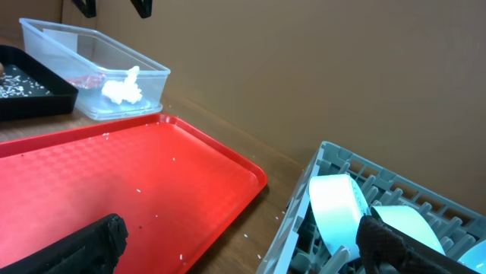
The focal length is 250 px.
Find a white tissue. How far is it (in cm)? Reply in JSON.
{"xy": [118, 90], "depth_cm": 49.5}
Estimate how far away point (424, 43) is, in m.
0.468
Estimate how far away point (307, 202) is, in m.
0.298
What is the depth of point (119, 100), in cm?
51.1
